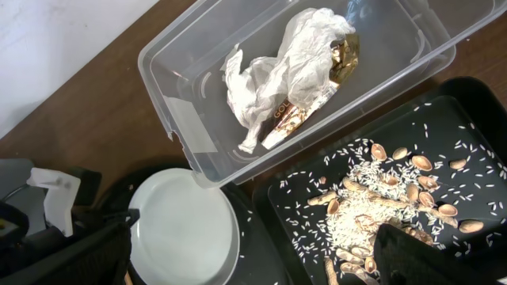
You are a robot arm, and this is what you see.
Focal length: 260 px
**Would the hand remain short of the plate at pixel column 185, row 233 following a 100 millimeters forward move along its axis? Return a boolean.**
True

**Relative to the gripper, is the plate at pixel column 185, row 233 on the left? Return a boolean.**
True

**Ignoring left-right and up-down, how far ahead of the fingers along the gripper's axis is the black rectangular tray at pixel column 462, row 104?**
205 millimeters or so.

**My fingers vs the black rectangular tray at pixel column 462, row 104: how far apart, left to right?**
234 millimeters right, roughly.

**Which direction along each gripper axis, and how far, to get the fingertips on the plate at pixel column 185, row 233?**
Move the gripper 98 millimeters left, 210 millimeters down and 217 millimeters forward.

